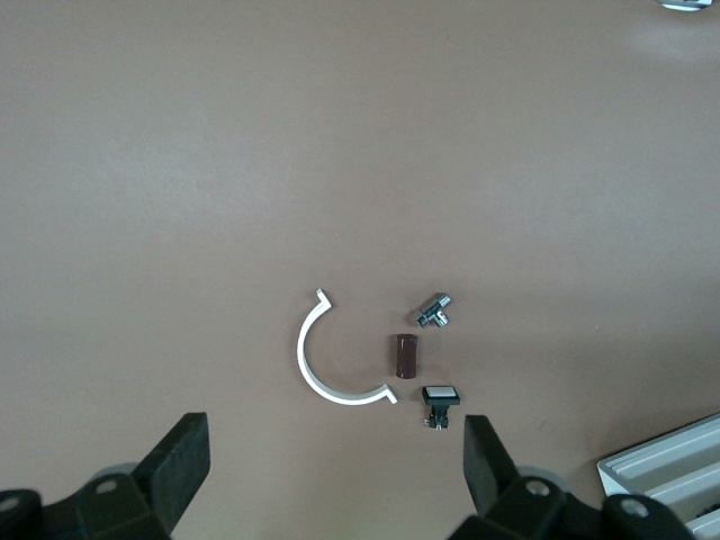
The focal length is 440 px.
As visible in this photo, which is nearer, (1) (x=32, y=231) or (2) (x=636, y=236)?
(1) (x=32, y=231)

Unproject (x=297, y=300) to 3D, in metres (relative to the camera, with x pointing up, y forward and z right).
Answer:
(-0.038, 0.635, -0.096)

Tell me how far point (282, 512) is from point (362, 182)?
516mm

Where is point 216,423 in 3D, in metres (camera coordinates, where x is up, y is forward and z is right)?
(-0.221, 0.645, -0.219)

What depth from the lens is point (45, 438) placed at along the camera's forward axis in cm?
62.7

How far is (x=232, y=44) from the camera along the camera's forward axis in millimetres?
591

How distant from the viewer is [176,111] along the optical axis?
594 millimetres

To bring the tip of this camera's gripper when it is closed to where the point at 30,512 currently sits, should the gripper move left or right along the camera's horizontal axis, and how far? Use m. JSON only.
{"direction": "left", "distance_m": 0.064}

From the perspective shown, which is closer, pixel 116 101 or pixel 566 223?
pixel 116 101

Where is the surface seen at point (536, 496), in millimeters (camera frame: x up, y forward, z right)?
(-52, 101, 40)

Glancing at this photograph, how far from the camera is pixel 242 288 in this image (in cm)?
62.7

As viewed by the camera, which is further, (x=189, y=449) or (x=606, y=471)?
(x=606, y=471)

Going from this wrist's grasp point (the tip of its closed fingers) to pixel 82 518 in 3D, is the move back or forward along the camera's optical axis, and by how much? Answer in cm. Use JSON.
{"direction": "back", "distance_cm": 6.9}

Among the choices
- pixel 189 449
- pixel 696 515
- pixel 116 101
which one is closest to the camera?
pixel 189 449

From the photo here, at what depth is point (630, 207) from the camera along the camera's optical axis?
662 millimetres

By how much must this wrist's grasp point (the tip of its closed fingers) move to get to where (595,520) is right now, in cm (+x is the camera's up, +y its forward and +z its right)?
(0.6, -6.5, 6.4)

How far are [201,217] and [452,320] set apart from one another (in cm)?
39.4

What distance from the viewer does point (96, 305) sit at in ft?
2.010

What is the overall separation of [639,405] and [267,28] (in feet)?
2.638

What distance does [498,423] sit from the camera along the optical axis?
68.2 centimetres

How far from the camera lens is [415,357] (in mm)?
638

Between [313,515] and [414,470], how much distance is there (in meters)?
0.172

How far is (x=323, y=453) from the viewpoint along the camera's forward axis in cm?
66.4

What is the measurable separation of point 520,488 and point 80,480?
0.745 m

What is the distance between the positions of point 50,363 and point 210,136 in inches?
15.61

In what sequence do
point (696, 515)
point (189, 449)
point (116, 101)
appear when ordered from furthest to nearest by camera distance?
1. point (696, 515)
2. point (116, 101)
3. point (189, 449)

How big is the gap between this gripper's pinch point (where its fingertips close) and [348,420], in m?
0.521
